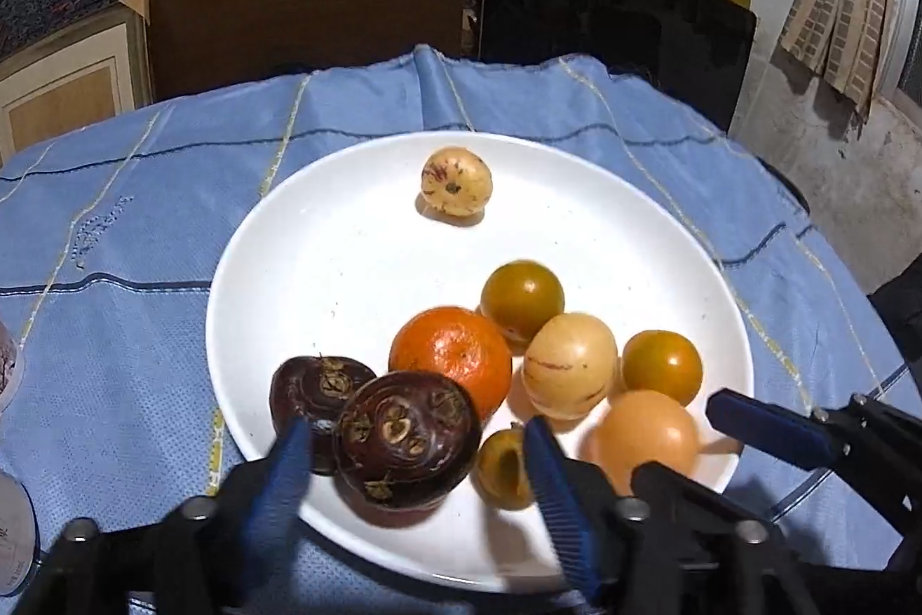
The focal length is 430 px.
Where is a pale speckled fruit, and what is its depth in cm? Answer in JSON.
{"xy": [457, 182], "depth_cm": 22.4}
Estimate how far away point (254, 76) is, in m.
0.95
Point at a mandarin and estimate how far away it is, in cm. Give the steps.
Position in the image: (453, 350)
Edge pixels: (404, 325), (511, 385)
Span in pixels = √((511 - 404)² + (385 - 325)²) = 123 px
Actual span ≈ 4.4 cm
Depth = focal length · actual span / span in pixels = 430 · 4.4 / 123 = 15.4 cm
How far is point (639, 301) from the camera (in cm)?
21.6
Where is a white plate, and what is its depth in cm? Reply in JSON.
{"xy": [352, 249], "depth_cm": 22.6}
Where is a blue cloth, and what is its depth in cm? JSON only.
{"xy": [127, 221], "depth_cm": 25.2}
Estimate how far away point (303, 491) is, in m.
0.10
